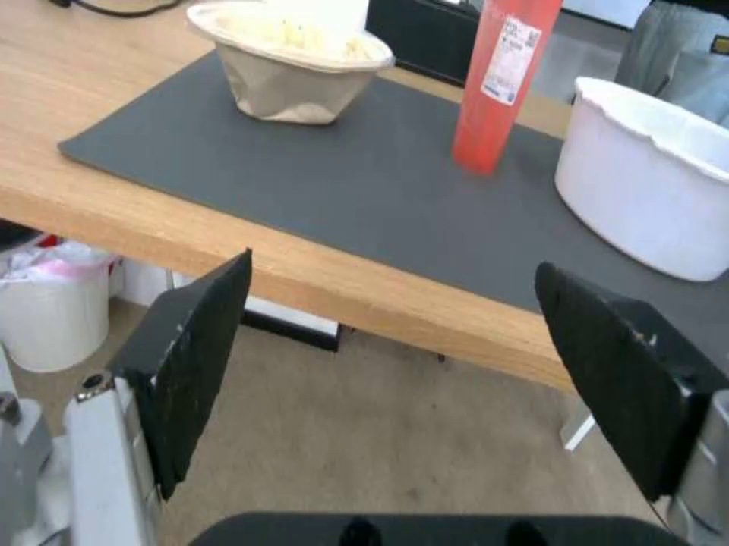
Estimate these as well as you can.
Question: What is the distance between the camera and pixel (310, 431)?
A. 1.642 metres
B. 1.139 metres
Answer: B.

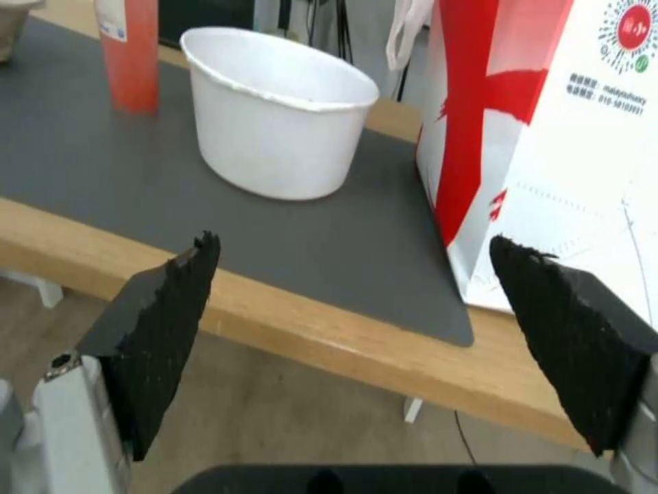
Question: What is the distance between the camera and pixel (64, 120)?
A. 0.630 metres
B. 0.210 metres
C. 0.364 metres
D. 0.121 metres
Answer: C.

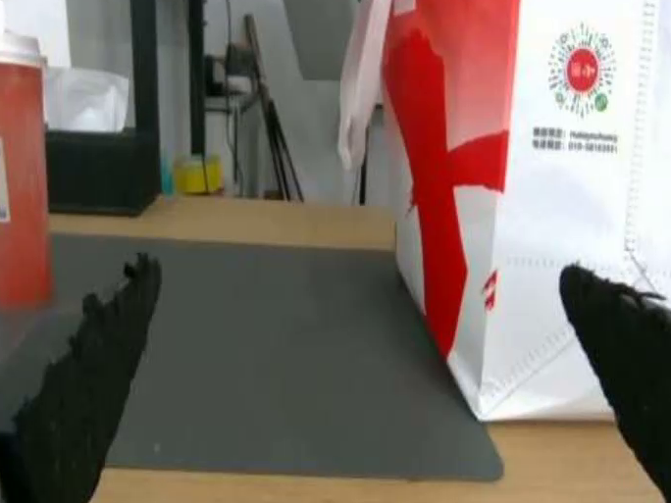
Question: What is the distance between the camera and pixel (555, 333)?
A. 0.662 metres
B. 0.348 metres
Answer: B.

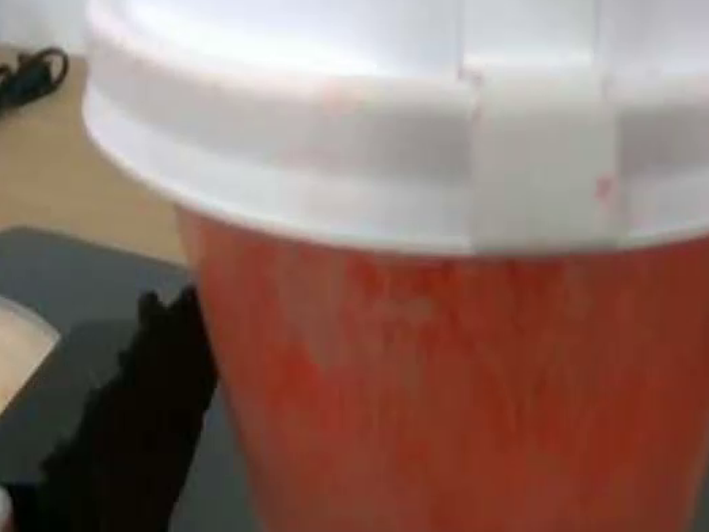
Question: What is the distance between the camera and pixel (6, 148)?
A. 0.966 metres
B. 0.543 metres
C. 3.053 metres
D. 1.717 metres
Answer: B.

